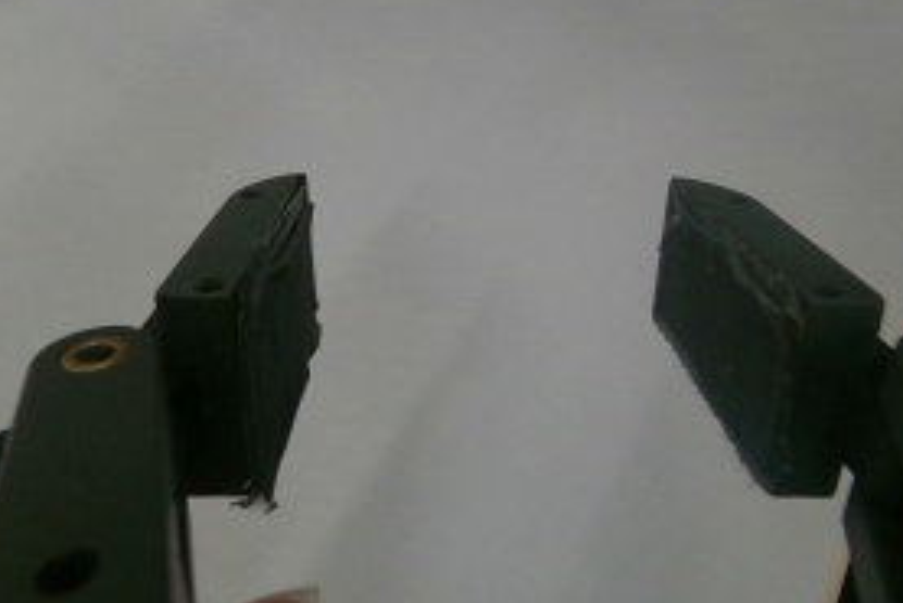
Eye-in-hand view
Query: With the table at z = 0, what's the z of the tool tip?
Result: 83 mm
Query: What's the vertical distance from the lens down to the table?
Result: 175 mm
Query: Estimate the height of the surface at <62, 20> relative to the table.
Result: 0 mm
